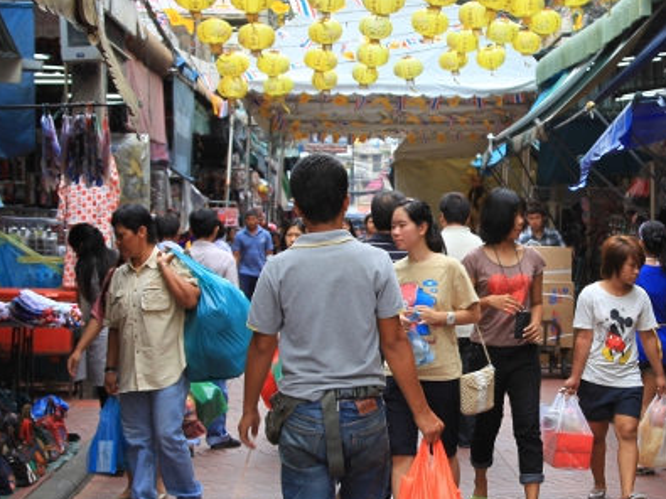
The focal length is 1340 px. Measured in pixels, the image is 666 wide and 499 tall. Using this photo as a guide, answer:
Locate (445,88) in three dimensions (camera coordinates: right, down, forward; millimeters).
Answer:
(1850, -2632, 21869)

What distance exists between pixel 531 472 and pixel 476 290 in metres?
1.14

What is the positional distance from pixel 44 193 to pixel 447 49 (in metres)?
8.47

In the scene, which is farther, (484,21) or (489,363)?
(484,21)

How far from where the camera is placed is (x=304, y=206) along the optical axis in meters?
5.28

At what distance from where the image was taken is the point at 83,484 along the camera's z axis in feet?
33.1

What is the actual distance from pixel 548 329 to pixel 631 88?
3.46m

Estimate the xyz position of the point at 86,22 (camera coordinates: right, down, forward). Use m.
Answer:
(-1.30, -1.21, 7.42)

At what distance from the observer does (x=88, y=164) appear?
41.6 feet

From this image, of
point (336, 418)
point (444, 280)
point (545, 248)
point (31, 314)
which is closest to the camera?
point (336, 418)

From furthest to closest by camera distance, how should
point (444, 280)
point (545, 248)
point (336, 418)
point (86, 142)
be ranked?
point (545, 248) > point (86, 142) > point (444, 280) > point (336, 418)

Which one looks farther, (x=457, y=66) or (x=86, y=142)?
(x=457, y=66)

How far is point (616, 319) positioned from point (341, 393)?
145 inches

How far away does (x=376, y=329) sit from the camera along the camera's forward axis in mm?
5346

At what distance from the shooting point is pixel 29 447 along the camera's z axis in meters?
9.71

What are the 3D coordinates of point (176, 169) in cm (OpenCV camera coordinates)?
(-223, -116, 1991)

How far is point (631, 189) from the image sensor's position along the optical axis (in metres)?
16.9

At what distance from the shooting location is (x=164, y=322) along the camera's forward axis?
26.9ft

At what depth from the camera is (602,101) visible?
1686 cm

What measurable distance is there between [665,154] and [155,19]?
6528 mm

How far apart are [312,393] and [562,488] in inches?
184

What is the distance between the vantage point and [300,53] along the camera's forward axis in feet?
68.3

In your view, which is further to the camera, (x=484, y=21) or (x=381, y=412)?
(x=484, y=21)
